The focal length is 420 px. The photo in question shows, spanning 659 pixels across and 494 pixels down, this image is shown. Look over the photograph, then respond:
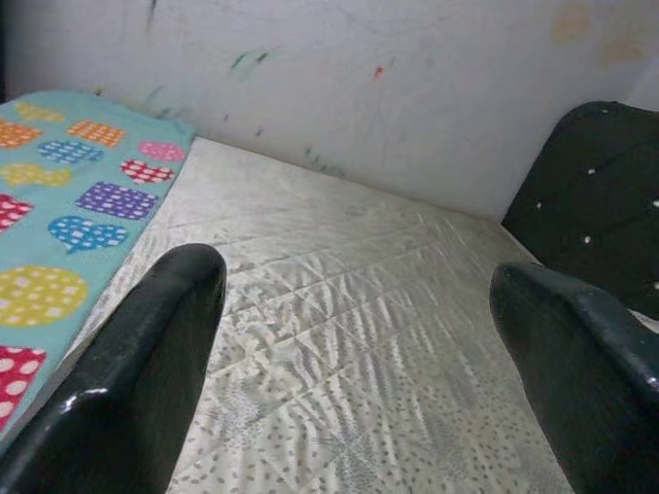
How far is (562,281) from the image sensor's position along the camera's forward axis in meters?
0.08

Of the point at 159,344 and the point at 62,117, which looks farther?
the point at 62,117

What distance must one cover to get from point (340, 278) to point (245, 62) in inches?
31.93

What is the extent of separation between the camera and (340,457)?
1.665 ft

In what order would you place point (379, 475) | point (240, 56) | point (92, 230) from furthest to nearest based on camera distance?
point (240, 56) → point (92, 230) → point (379, 475)

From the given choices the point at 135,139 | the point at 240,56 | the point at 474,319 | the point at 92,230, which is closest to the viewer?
the point at 92,230

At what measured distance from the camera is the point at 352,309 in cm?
79.5

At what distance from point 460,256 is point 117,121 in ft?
3.43

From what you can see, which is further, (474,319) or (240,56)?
(240,56)

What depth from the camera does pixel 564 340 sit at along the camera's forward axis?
0.238ft

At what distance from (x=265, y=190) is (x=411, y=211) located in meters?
0.53

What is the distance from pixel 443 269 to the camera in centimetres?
110.0

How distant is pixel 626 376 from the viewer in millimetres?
60

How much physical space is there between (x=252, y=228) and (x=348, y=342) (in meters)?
0.37

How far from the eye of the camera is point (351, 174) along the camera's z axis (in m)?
1.49

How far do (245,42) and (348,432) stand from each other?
1.16m

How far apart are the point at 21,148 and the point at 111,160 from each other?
6.69 inches

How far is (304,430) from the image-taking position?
1.719ft

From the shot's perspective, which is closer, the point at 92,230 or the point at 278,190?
the point at 92,230

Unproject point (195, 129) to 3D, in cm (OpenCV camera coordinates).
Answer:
(-45.3, -38.5, 135.1)

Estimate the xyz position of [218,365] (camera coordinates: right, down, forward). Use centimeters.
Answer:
(-15.8, 16.1, 56.8)

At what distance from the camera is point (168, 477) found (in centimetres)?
7.7

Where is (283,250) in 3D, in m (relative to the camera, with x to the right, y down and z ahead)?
(-0.109, 0.007, 0.897)
